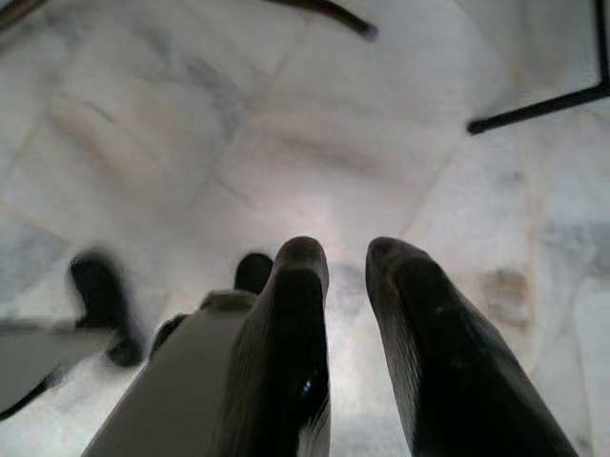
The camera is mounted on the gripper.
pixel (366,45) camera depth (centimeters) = 67
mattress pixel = mattress not found
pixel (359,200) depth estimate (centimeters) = 66
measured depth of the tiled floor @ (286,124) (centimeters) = 66
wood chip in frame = nope
